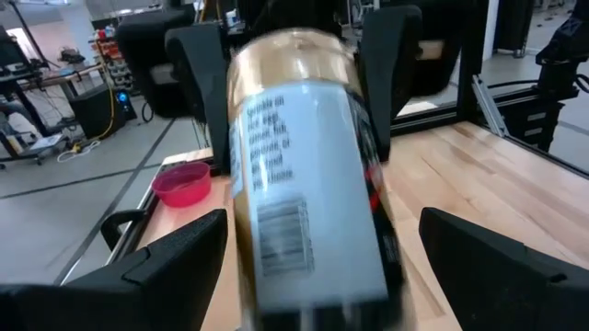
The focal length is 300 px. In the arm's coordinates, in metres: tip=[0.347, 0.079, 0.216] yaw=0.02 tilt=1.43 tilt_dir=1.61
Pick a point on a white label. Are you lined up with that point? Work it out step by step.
White label: at (317, 262)
Spot straight below the gripper: (324, 220)
Offset right in the picture ≈ -0.004 m
Offset up in the picture ≈ -0.028 m
Picture right, in the arm's axes = (cos(yaw), sin(yaw)) = (cos(0.02), sin(0.02)) = (1.000, 0.020)
Picture up, in the arm's axes = (-sin(yaw), cos(yaw)) = (-0.020, 1.000)
Move = offset right × picture right + offset up × picture up = -0.004 × (1.000, 0.020) + (-0.028) × (-0.020, 1.000) = (-0.003, -0.028) m
New position = tip + move = (0.347, 0.079) + (-0.003, -0.028) = (0.344, 0.051) m
Length of the move = √((-0.003)² + (-0.028)²) = 0.028 m
Lined up (within 0.02 m)? 0.028 ≥ 0.02, so no
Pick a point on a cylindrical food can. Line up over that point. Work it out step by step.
Cylindrical food can: at (322, 279)
Spot straight below the gripper: (324, 220)
Offset right in the picture ≈ -0.003 m
Offset up in the picture ≈ -0.031 m
Picture right, in the arm's axes = (cos(yaw), sin(yaw)) = (cos(0.02), sin(0.02)) = (1.000, 0.020)
Picture up, in the arm's axes = (-sin(yaw), cos(yaw)) = (-0.020, 1.000)
Move = offset right × picture right + offset up × picture up = -0.003 × (1.000, 0.020) + (-0.031) × (-0.020, 1.000) = (-0.002, -0.031) m
New position = tip + move = (0.347, 0.079) + (-0.002, -0.031) = (0.345, 0.048) m
Length of the move = √((-0.002)² + (-0.031)²) = 0.031 m
Already lined up (within 0.02 m)? 0.031 ≥ 0.02, so no
